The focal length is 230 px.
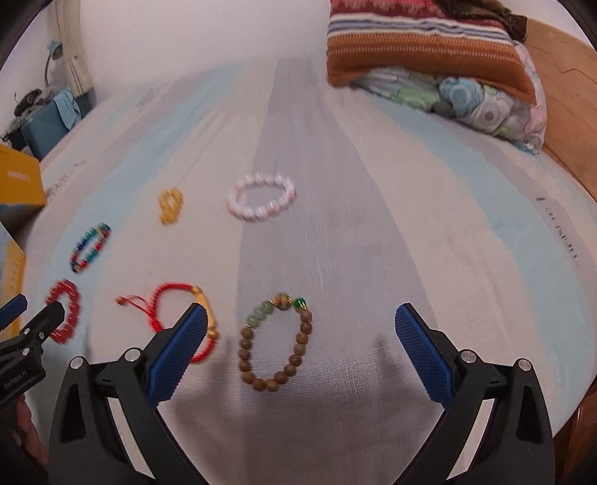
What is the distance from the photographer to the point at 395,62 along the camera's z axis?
471 mm

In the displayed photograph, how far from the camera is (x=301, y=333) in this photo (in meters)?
0.147

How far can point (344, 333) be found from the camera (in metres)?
0.150

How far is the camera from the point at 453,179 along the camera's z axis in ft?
0.902

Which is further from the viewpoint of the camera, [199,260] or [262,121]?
[262,121]

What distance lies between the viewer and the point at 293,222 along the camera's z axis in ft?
0.707

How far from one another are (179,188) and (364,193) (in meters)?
0.220

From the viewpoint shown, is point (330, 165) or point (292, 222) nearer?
point (292, 222)

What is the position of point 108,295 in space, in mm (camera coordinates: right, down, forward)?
(-176, 49, 160)

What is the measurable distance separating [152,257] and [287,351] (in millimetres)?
149

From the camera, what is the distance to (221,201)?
0.237 m

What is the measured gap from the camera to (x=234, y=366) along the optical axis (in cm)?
13.4

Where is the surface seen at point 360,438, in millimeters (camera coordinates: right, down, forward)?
(37, 121, 103)

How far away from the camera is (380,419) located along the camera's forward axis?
11.0 centimetres

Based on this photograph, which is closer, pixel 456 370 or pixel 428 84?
pixel 456 370

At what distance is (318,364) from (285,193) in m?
0.161

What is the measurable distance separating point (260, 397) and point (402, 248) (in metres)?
0.166

